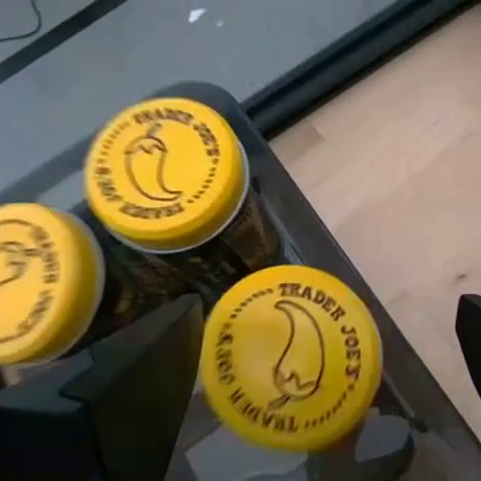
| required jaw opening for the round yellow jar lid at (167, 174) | 4.6 cm |
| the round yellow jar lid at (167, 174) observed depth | 12.6 cm |
